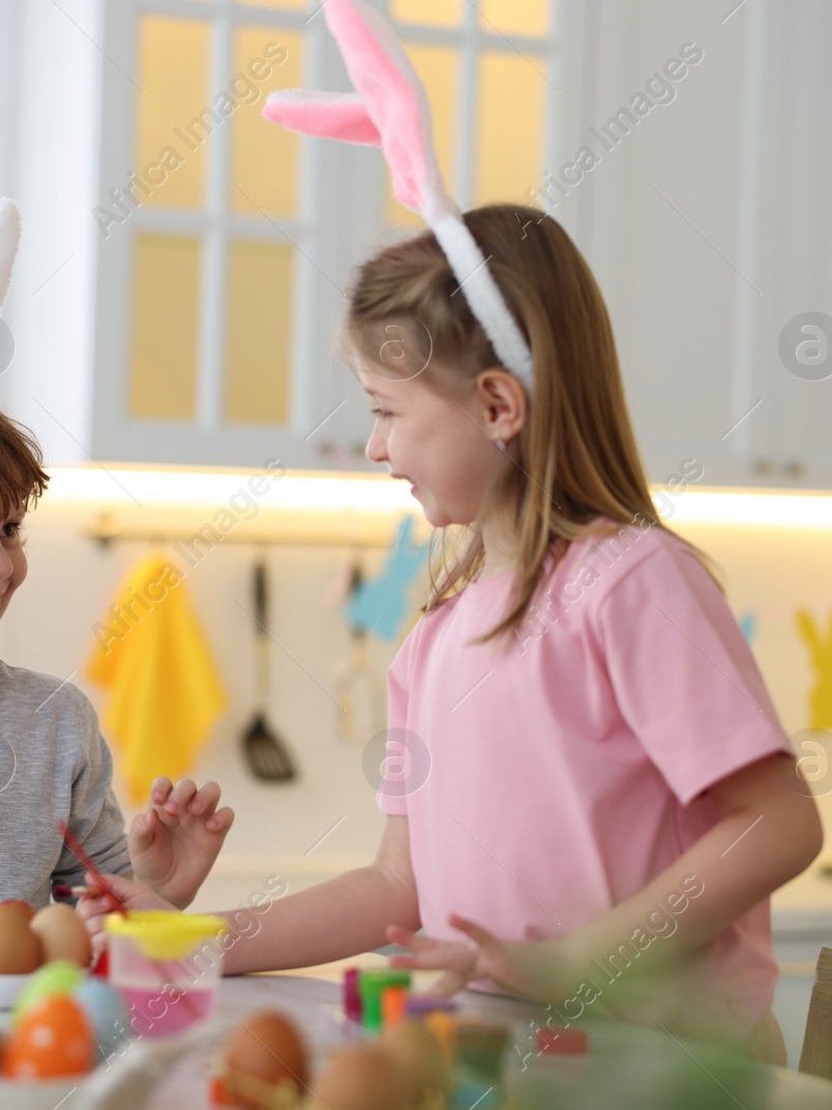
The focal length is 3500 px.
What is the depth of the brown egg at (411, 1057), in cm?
224.8
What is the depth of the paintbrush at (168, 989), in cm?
276.6
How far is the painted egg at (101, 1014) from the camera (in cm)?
241.7
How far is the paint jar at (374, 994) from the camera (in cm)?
252.1
